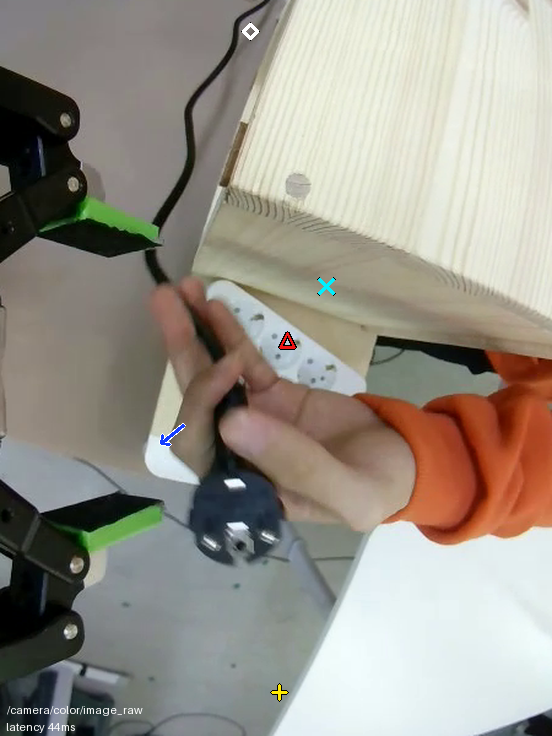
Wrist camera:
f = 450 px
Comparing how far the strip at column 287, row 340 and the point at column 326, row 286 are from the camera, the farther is the strip at column 287, row 340.
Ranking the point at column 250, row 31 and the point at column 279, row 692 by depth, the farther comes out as the point at column 279, row 692.
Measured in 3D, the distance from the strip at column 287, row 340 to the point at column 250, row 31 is 0.375 m.
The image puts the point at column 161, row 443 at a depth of 0.412 m.
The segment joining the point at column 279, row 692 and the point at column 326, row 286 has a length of 1.989 m.
